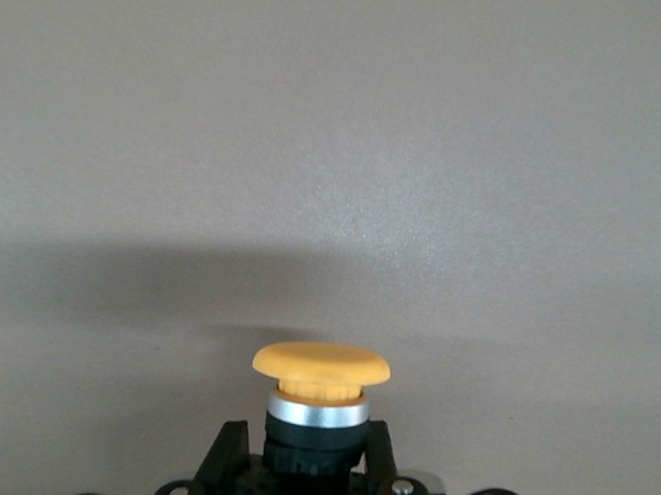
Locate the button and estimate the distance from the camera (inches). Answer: (321, 365), 5.3 inches
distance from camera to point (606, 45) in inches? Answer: 8.6 inches.
